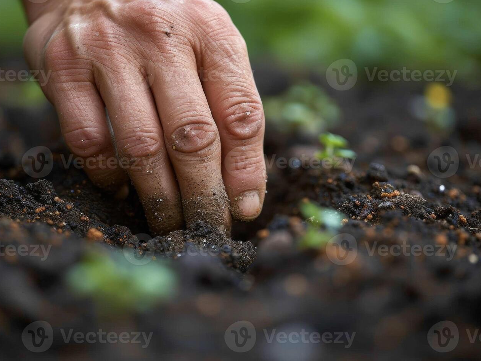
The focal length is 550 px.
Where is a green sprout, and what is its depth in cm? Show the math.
Pixel: (120, 282)
Edge pixels: (65, 277), (174, 289)
Size in the image = sqrt((174 - 65)^2 + (289 - 277)^2) = 110 px
True size: about 3.6 cm
Depth = focal length * true size / size in the image = 550 * 3.6 / 110 = 18.0 cm
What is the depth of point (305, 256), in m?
0.210
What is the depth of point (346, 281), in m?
0.196
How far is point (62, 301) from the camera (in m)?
0.188
